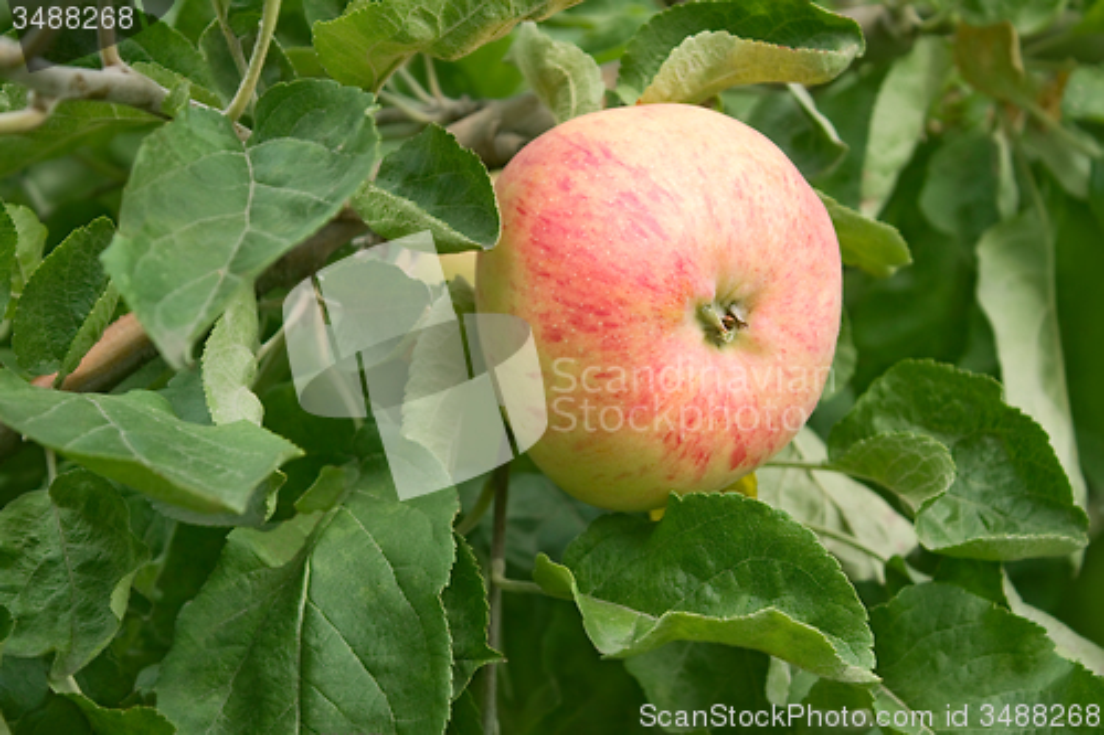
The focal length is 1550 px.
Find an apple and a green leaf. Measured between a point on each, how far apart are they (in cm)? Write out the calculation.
Apple: at (663, 299), depth ~ 29.9 cm
Green leaf: at (716, 586), depth ~ 30.7 cm
Offset in the image plane ~ 5.8 cm
Depth offset = 30.7 - 29.9 = 0.8 cm
Distance = sqrt(offset in the image plane**2 + depth offset**2) = sqrt(5.8**2 + 0.8**2) = 5.9 cm
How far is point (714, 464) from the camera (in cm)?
31.3
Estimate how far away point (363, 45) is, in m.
0.300
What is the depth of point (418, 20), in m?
0.290
